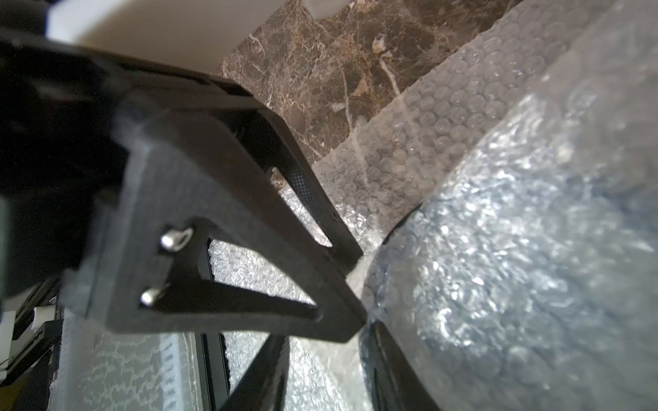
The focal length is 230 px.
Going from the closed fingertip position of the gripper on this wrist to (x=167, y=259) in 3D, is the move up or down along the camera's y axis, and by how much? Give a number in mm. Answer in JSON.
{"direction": "up", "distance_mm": 37}

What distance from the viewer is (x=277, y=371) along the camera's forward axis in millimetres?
78

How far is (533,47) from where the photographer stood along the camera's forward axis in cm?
13.1

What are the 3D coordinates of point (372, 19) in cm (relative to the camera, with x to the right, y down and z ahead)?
(3.8, -14.8, 19.7)

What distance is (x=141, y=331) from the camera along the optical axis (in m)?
0.067

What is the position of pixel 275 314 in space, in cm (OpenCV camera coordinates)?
(-1.7, 3.4, 7.6)

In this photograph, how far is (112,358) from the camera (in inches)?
12.98

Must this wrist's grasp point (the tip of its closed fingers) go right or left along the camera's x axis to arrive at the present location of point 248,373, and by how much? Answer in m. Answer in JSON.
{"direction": "left", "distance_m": 0.024}

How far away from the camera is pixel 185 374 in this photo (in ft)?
0.790

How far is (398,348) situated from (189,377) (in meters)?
0.261

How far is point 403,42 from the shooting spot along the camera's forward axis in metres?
0.177

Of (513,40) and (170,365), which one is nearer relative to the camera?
(513,40)

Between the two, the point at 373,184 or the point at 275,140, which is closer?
the point at 275,140

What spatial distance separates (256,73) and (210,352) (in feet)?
0.943

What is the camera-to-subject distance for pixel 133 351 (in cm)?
30.3

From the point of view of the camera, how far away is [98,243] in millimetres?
55

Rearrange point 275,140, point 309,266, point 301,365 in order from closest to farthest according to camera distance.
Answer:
point 309,266
point 275,140
point 301,365

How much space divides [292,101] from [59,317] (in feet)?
2.206

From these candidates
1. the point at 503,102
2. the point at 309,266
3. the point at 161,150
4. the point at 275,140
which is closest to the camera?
the point at 161,150

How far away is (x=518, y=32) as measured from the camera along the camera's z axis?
137 mm

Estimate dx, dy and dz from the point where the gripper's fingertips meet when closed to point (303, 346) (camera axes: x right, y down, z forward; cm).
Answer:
(-1.9, 5.2, 8.2)

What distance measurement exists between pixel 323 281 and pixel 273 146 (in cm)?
6.0

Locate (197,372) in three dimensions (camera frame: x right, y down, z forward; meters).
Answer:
(-0.131, 0.158, 0.232)

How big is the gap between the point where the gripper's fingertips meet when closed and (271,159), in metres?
0.075

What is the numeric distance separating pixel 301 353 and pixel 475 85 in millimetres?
212

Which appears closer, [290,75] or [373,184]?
[373,184]

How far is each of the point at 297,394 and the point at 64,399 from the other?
51.8cm
